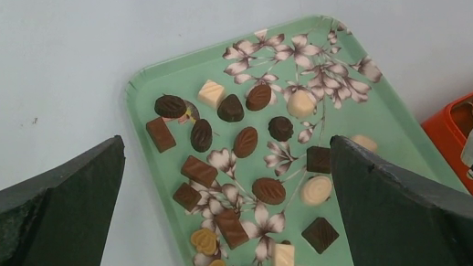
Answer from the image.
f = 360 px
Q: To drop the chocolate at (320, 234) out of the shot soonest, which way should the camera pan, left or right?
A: left
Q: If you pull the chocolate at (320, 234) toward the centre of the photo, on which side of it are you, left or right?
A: left
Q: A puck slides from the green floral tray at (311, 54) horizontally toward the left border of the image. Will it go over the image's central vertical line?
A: yes
